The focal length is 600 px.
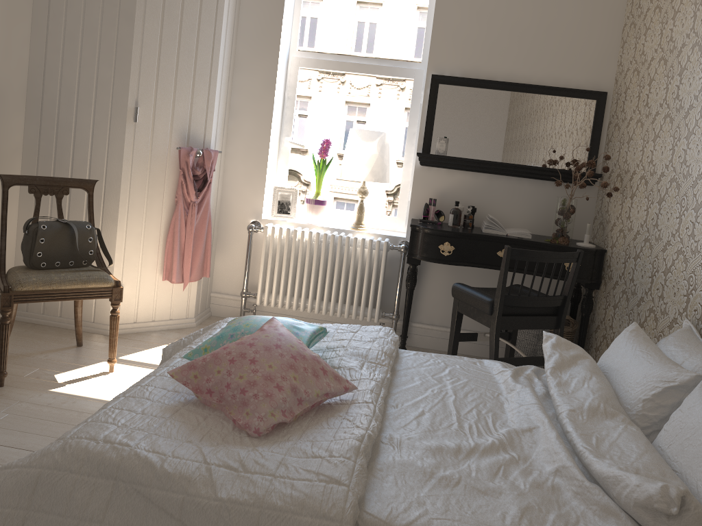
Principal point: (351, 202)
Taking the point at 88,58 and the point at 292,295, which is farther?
the point at 292,295

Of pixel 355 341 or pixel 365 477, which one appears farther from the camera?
pixel 355 341

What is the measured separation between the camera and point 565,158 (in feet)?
12.2

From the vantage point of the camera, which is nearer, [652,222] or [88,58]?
[652,222]

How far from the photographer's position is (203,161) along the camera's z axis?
3.64 m

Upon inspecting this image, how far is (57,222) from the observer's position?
2.87 meters

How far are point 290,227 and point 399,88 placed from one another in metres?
1.18

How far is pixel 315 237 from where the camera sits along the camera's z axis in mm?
3813

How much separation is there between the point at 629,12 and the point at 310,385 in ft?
10.00

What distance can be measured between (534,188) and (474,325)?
0.95m

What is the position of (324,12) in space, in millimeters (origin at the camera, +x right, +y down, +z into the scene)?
(-180, -1290, 4115)

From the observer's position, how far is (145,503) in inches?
48.6

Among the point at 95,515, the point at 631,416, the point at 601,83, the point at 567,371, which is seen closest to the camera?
the point at 95,515

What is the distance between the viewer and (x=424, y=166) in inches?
150

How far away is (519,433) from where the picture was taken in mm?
1640

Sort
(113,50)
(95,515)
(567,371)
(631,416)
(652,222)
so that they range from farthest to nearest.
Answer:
(113,50) > (652,222) > (567,371) > (631,416) > (95,515)

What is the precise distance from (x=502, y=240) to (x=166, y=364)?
214cm

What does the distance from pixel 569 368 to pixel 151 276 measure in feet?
8.07

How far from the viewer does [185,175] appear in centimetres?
356

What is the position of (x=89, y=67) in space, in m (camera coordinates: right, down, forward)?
(-1.46, -0.75, 3.37)

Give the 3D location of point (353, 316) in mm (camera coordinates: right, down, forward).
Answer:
(15, 713, 3779)

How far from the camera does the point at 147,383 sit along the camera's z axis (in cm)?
169

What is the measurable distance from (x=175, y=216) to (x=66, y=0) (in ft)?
4.40
